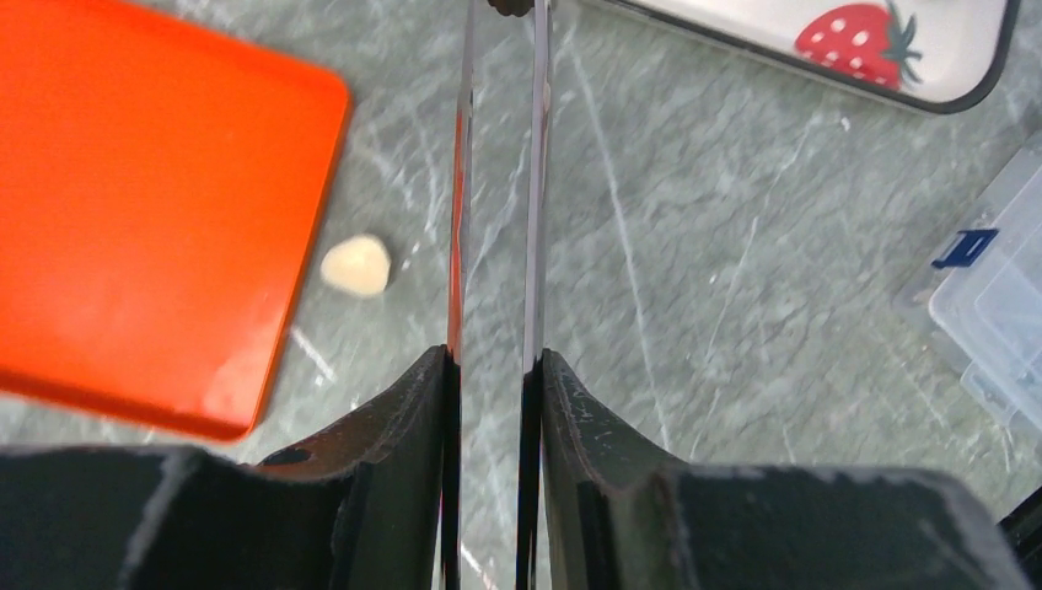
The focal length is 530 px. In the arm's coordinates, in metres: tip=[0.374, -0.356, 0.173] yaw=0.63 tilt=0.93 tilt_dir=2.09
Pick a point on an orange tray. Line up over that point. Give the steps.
Orange tray: at (171, 128)
Going straight down, the gripper lands at: (468, 336)
Offset right in the picture ≈ -0.157 m
Offset up in the picture ≈ 0.107 m
Picture right, in the arm's axes = (cos(yaw), sin(yaw)) = (cos(0.63), sin(0.63)) = (0.808, 0.589)
Picture up, in the arm's axes = (-sin(yaw), cos(yaw)) = (-0.589, 0.808)
Move = offset right * picture right + offset up * picture up = -0.157 * (0.808, 0.589) + 0.107 * (-0.589, 0.808) = (-0.190, -0.006) m
New position = tip + move = (0.374, -0.356) + (-0.190, -0.006) = (0.184, -0.362) m
Distance to move = sqrt((-0.190)^2 + (-0.006)^2) = 0.190 m
Already lined up (within 0.02 m)? 0.190 >= 0.02, so no
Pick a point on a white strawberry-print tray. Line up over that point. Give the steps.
White strawberry-print tray: at (913, 49)
Going straight down, the gripper lands at: (468, 336)
Offset right in the picture ≈ 0.270 m
Offset up in the picture ≈ 0.180 m
Picture right, in the arm's axes = (cos(yaw), sin(yaw)) = (cos(0.63), sin(0.63)) = (0.808, 0.589)
Picture up, in the arm's axes = (-sin(yaw), cos(yaw)) = (-0.589, 0.808)
Move = offset right * picture right + offset up * picture up = 0.270 * (0.808, 0.589) + 0.180 * (-0.589, 0.808) = (0.112, 0.304) m
New position = tip + move = (0.374, -0.356) + (0.112, 0.304) = (0.486, -0.052) m
Distance to move = sqrt(0.112^2 + 0.304^2) = 0.324 m
Already lined up (within 0.02 m)? 0.324 >= 0.02, so no
